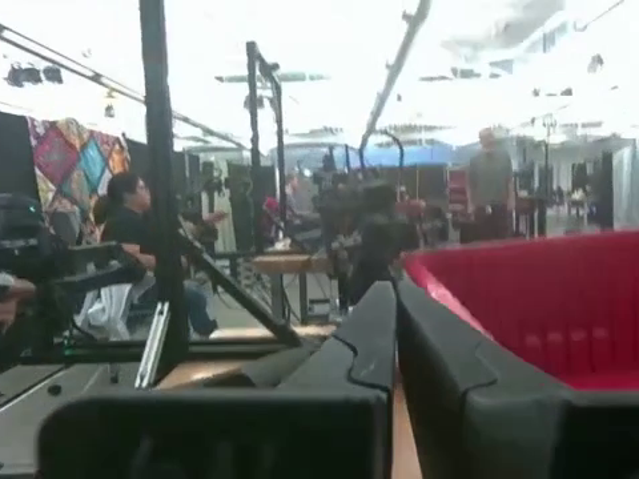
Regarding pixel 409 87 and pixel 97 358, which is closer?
pixel 97 358

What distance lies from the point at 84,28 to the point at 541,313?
14.454 ft

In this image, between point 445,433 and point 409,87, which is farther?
point 409,87

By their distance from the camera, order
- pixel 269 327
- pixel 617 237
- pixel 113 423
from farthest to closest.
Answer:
pixel 269 327, pixel 617 237, pixel 113 423

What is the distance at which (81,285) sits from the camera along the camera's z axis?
0.896m

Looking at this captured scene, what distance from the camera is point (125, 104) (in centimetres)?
408.1

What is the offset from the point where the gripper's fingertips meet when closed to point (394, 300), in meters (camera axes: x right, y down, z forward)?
(-0.003, -0.005, -0.017)

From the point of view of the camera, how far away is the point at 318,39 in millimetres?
4458

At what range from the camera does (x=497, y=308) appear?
0.608 meters

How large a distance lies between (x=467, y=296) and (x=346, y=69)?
436.1 cm

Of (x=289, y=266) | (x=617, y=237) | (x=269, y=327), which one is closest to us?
(x=617, y=237)

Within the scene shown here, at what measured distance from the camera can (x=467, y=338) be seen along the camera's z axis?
7.2 cm

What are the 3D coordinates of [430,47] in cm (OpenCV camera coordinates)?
(120.3, -207.8, 458.9)

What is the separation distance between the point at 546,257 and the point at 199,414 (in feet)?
2.157

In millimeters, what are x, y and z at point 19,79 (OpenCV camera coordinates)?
(-2305, -1237, 3492)

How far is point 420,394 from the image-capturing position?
3.15 inches

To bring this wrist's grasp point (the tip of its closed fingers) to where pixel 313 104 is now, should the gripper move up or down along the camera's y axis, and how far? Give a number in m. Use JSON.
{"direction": "up", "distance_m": 1.445}

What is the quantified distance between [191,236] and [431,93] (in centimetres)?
439.1

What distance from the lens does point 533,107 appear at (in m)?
4.589

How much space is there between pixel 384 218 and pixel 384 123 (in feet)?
13.990

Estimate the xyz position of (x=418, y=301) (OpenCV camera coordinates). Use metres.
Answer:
(0.021, 0.013, 0.089)

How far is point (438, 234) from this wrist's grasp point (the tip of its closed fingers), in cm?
57.7

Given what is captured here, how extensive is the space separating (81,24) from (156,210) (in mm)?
3901

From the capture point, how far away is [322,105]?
4.605 meters

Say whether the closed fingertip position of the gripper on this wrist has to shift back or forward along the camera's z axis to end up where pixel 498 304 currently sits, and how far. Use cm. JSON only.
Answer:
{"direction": "forward", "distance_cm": 49.9}

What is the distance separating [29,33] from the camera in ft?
11.684

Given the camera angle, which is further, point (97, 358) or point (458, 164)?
point (458, 164)
